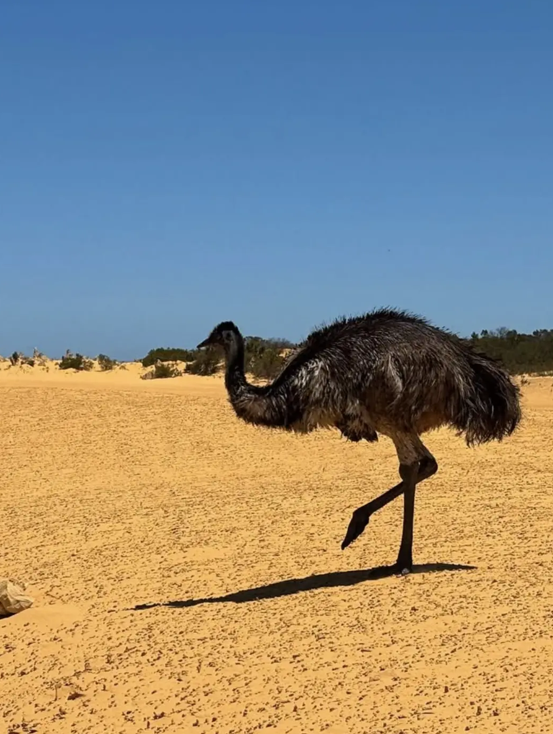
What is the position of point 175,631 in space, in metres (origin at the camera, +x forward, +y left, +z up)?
(8.40, 0.76, -1.98)

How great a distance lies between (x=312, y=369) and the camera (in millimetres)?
9224

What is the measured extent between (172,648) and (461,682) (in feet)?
7.65

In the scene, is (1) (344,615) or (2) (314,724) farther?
(1) (344,615)

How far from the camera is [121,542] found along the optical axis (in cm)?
1189

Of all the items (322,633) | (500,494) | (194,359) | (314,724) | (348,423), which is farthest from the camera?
(194,359)

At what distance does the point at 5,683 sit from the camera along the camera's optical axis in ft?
27.7

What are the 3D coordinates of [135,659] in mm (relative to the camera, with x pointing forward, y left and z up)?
(7963, 1002, -2083)

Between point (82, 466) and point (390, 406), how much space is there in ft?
29.0

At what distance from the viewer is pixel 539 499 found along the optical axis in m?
12.8

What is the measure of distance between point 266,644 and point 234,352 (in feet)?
9.23

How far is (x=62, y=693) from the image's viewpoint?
7.83 meters

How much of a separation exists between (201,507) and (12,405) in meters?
9.36

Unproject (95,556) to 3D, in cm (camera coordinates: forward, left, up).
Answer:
(1134, 184, -193)

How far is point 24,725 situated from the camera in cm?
763

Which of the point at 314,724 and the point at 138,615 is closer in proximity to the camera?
the point at 314,724

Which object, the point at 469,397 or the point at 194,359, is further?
the point at 194,359

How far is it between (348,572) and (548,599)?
6.97 feet

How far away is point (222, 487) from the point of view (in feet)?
49.8

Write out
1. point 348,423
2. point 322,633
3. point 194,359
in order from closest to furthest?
point 322,633
point 348,423
point 194,359

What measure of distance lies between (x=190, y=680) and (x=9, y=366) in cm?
2890

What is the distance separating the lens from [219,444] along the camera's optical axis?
1883cm

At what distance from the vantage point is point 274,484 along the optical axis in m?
15.2
